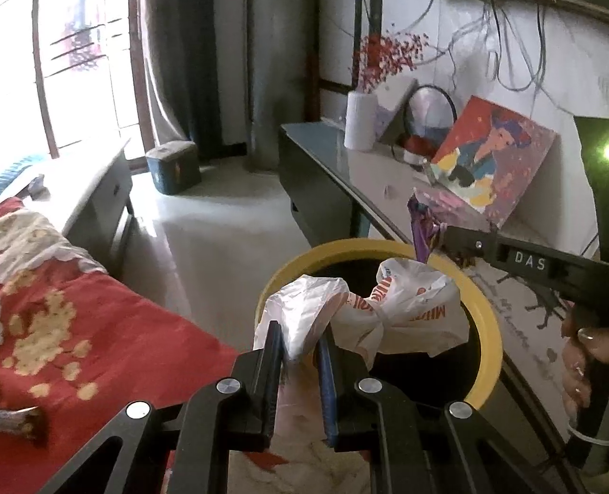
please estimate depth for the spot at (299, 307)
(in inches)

about 4 inches

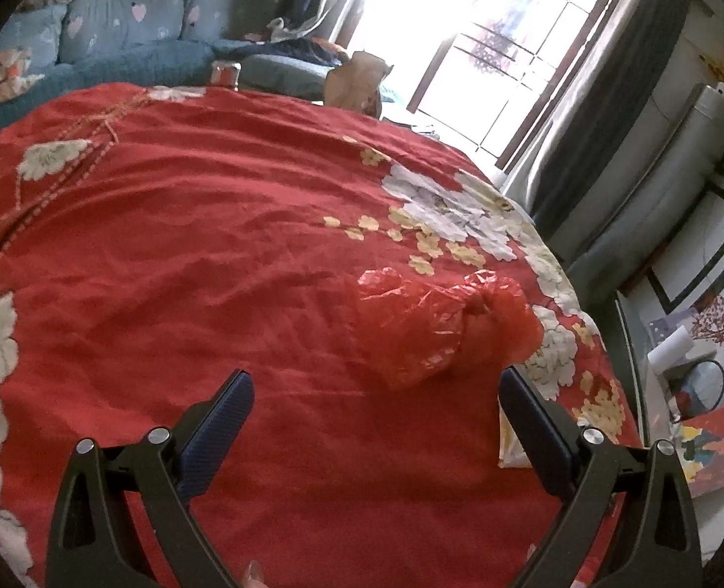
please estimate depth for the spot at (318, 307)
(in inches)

about 7 inches

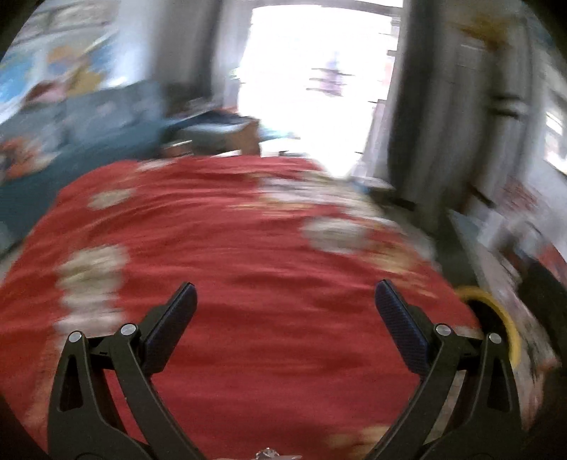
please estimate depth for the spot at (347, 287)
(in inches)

about 11 inches

